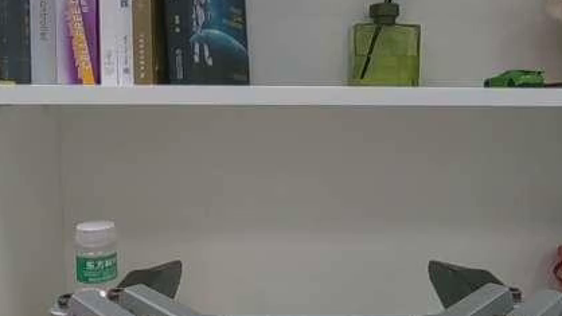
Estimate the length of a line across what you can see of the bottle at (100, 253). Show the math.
Physical size ≈ 4.0 cm
Opposite edges: (77, 253), (116, 253)
Size in the image = 116 − 77 = 39 px
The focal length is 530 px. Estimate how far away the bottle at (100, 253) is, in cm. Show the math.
Distance = focal length × physical size / size in the image = 530 × 4.0 / 39 = 54.4 cm
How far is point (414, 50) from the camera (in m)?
0.715
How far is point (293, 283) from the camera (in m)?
0.777
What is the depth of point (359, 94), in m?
0.512
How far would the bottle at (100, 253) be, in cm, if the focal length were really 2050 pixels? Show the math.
Distance = focal length × physical size / size in the image = 2050 × 4.0 / 39 = 210.3 cm
